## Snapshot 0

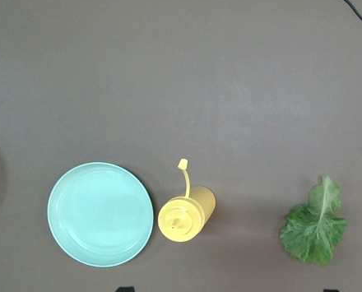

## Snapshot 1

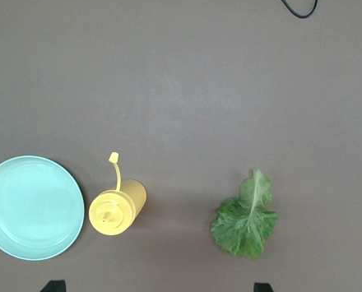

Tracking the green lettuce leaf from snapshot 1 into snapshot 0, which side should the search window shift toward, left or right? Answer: right
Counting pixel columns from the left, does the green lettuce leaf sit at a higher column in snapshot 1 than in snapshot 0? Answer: no
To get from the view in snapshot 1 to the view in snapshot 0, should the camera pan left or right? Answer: left
